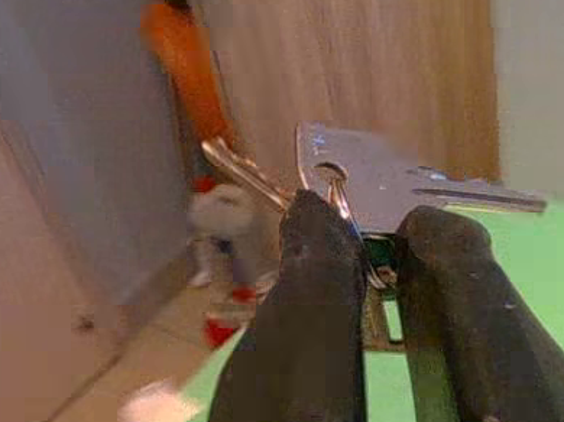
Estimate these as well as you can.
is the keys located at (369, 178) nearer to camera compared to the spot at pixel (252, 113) yes
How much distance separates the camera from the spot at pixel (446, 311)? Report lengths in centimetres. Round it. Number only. 7
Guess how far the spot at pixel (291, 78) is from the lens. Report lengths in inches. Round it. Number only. 34
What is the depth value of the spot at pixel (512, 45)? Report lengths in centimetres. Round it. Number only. 48
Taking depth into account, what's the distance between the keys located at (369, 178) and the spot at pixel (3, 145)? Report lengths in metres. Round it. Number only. 1.05
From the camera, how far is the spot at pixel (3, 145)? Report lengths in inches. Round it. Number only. 41
